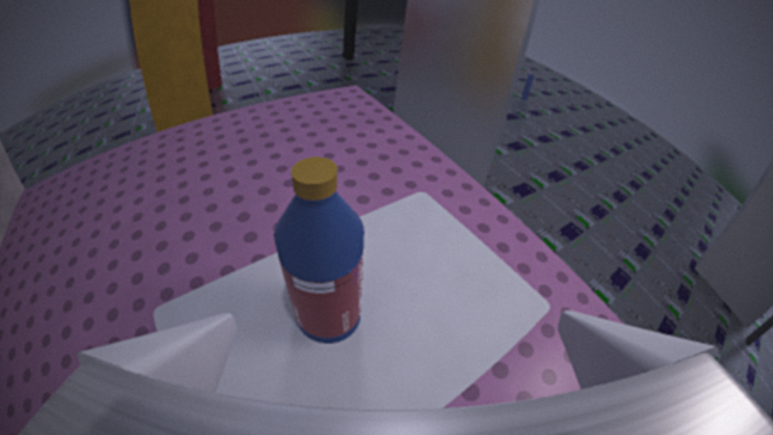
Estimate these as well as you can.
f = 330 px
Estimate how far the bottle at (321, 253) sits to the left or right of the gripper tips. [inches]
2 inches left.
How far ahead of the fingertips, along the gripper's axis, is point (323, 237) in inches?
Estimated 5 inches.
Where does point (323, 237) sit laterally compared with the fingertips in inches?
Approximately 2 inches left.
In image terms, is point (169, 291) left of the end effector?
Yes
Measure the sideways offset of point (479, 230) from the jaws. [inches]
Looks like 5 inches right.
